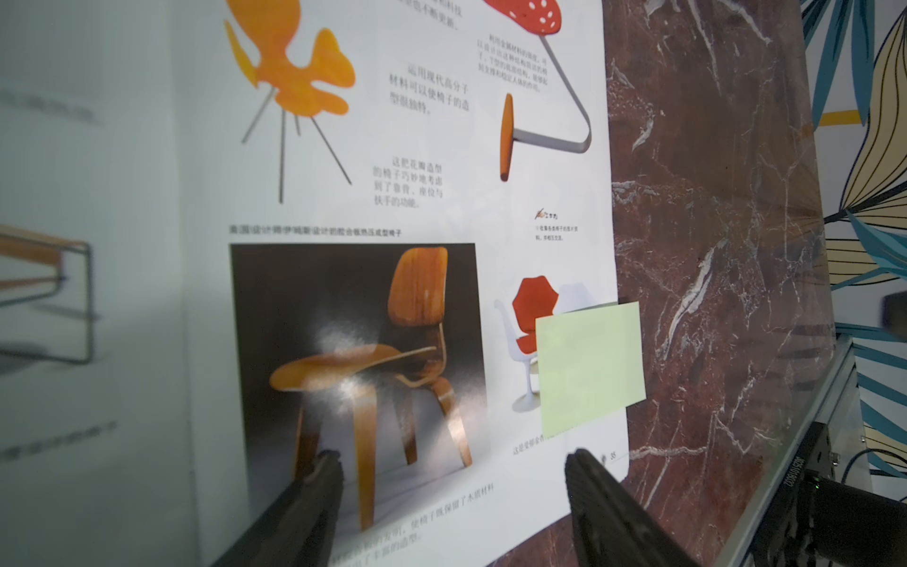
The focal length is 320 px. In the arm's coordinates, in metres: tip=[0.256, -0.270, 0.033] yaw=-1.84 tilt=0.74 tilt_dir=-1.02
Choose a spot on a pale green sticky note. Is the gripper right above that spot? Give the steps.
Pale green sticky note: at (590, 341)
Going straight down, the gripper lands at: (422, 436)
Offset right in the image ≈ 0.095 m
Offset up in the image ≈ 0.025 m
Image right, in the arm's axes = (cos(yaw), sin(yaw)) = (cos(-1.84), sin(-1.84)) = (-0.266, -0.964)
Image up, in the arm's axes = (-sin(yaw), cos(yaw)) = (0.964, -0.266)
Move = offset right · image right + offset up · image up = 0.095 · (-0.266, -0.964) + 0.025 · (0.964, -0.266) = (-0.001, -0.098) m
Goal = tip + move = (0.256, -0.270) + (-0.001, -0.098) = (0.255, -0.368) m
Distance to move = √((-0.001)² + (-0.098)²) = 0.098 m
Lined up (within 0.02 m)? 0.098 ≥ 0.02, so no
